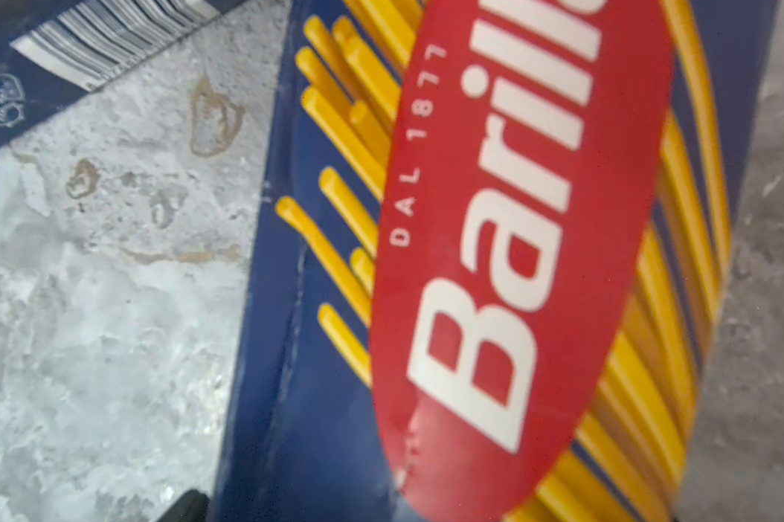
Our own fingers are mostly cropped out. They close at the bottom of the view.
### Looking at this frame, how far are the fingertips from the narrow spaghetti box seen at (495, 181)? Round it. Don't use digits.
seven centimetres

